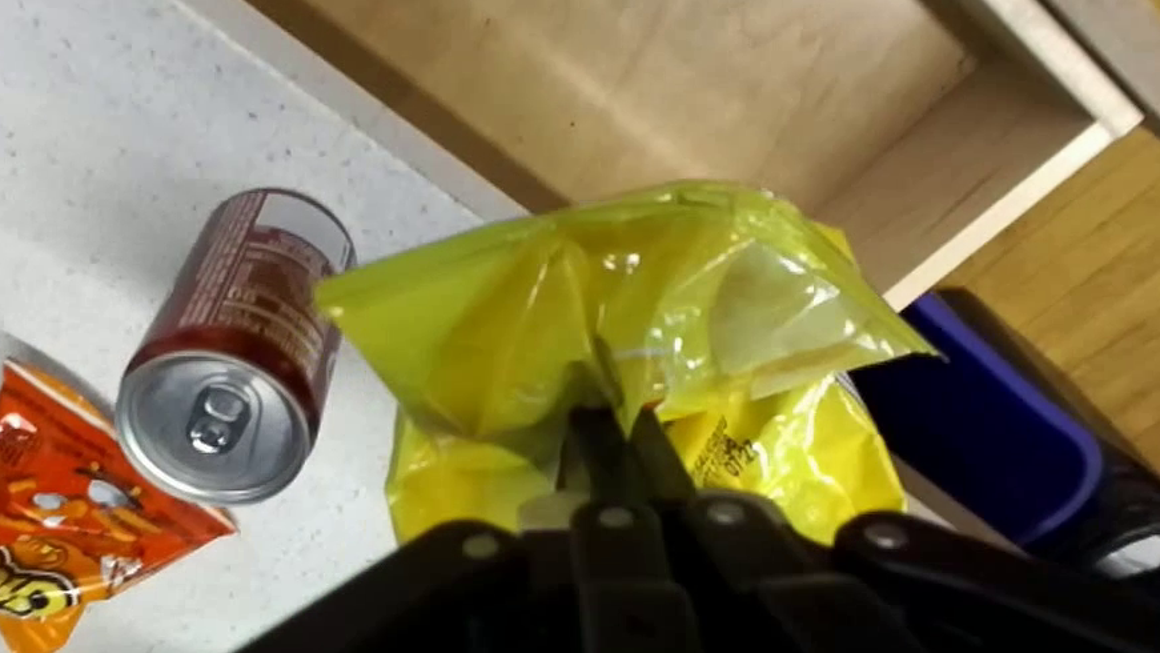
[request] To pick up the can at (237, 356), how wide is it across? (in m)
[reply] About 0.052m.
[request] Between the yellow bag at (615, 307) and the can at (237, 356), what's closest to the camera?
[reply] That would be the yellow bag.
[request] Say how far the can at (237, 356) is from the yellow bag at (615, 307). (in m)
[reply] Straight line: 0.126m.
